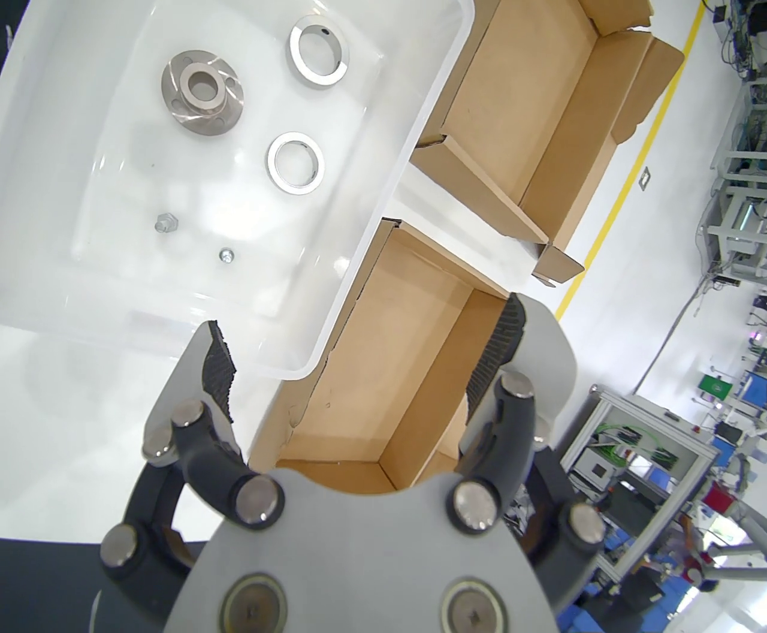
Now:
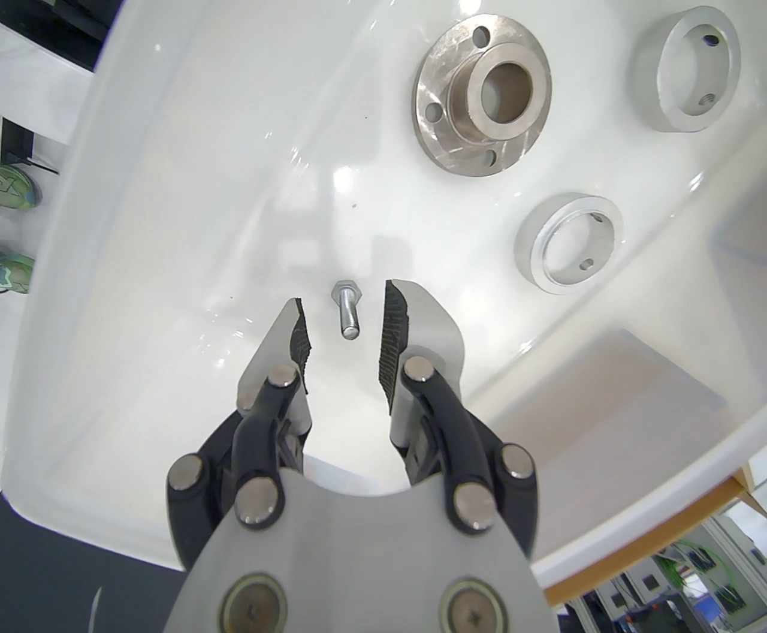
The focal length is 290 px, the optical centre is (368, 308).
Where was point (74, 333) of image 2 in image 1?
out of view
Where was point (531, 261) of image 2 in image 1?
[274, 178]
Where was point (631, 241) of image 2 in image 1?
[341, 156]
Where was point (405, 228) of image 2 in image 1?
[191, 173]
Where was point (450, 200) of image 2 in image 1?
[212, 151]
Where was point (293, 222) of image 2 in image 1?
[116, 182]
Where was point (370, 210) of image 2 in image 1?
[163, 166]
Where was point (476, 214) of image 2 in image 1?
[232, 157]
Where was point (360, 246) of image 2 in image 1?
[165, 190]
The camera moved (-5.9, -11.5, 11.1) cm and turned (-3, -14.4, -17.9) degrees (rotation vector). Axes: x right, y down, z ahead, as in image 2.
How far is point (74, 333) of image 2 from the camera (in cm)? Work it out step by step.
Same point in image 1: out of view, so can't triangulate
Depth ~ 15.1 cm
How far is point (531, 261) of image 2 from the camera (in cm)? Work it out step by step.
Same point in image 1: (274, 178)
Lens distortion: small
Without the rotation = (274, 178) rotated by (3, 14.4, 17.9) degrees = (393, 152)
Parallax in x = 393 - 531 = -138 px
Pixels from centre = 393 - 368 = 25 px
Depth = (focal length * move right - pixels from centre * move ahead) / parallax = (290 * (-5.9) - 25 * 11.1) / (-138) = (-1711 - 277.5) / (-138) = -1988.5 / (-138) = 14.4 cm
